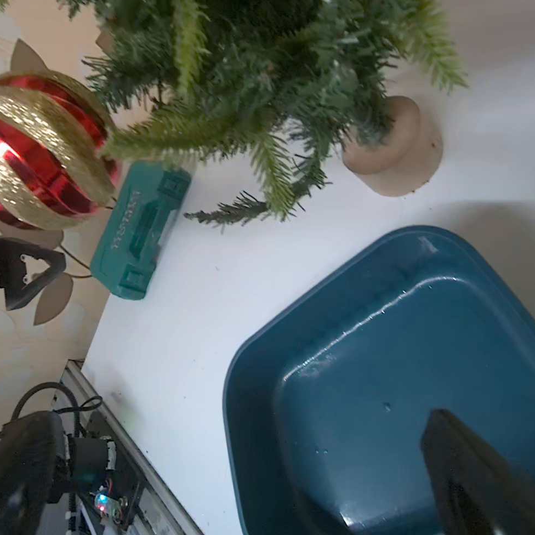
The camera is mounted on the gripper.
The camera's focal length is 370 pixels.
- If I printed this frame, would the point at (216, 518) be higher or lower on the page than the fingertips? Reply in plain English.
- The point at (216, 518) is lower in the frame.
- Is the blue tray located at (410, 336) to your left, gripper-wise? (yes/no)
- no
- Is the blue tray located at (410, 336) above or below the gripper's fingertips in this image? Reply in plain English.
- The blue tray located at (410, 336) appears above the gripper's fingertips in the image.
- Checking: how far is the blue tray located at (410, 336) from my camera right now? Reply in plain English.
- The blue tray located at (410, 336) sits about 303 mm away.
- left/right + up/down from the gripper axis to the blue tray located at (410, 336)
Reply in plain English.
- The sideways and vertical offset from the gripper's axis to the blue tray located at (410, 336) is 146 mm to the right and 123 mm down.
